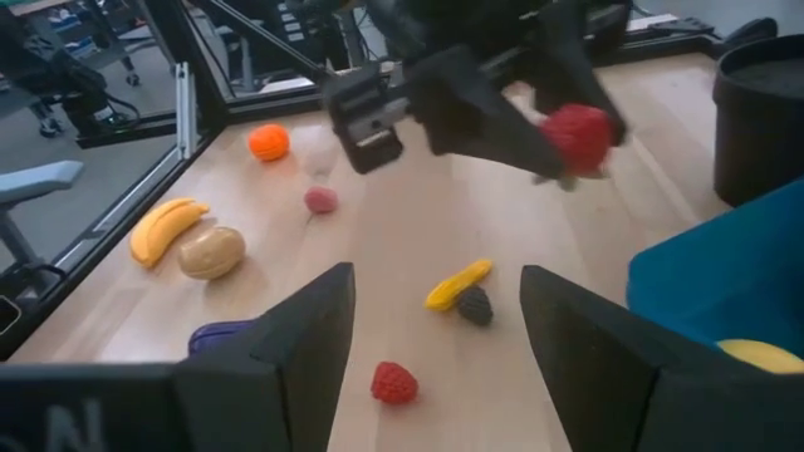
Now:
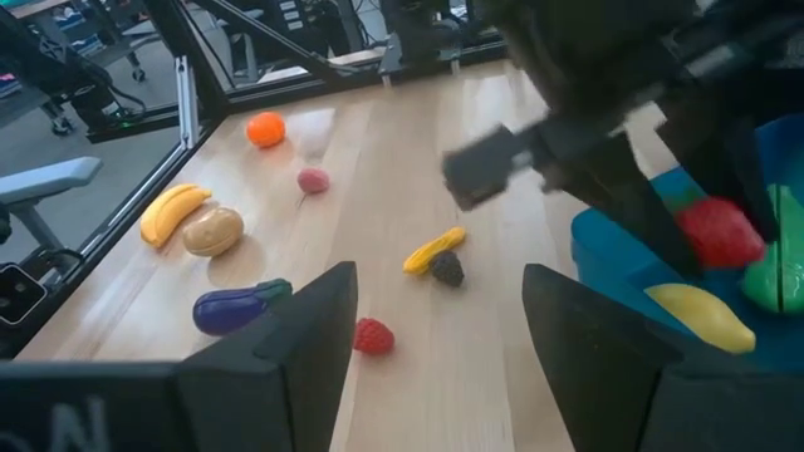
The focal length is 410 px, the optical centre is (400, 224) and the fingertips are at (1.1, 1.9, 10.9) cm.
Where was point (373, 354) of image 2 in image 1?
[396, 404]
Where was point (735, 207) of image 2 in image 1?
out of view
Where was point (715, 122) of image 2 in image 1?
out of view
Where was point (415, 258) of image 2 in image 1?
[438, 292]
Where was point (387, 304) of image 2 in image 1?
[409, 345]
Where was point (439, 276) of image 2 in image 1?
[465, 314]
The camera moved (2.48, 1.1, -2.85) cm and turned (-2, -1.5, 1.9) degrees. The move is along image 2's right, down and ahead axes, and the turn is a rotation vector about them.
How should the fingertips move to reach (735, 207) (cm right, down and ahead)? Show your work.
In image 1: out of view, so can't triangulate
Depth by eye ≈ 18.1 cm
Right of the camera ≈ 15.0 cm
Down from the camera ≈ -0.7 cm
From the fingertips = (right, down, depth) − fingertips = (15.0, -0.7, 18.1) − (1.1, 1.9, 10.9) = (13.9, -2.6, 7.2) cm
Is that point where the fingertips would close? no
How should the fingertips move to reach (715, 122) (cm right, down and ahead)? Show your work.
In image 1: out of view, so can't triangulate
Depth by eye ≈ 18.2 cm
Right of the camera ≈ 14.2 cm
Down from the camera ≈ -4.6 cm
From the fingertips = (right, down, depth) − fingertips = (14.2, -4.6, 18.2) − (1.1, 1.9, 10.9) = (13.1, -6.5, 7.3) cm
Is that point where the fingertips would close? no
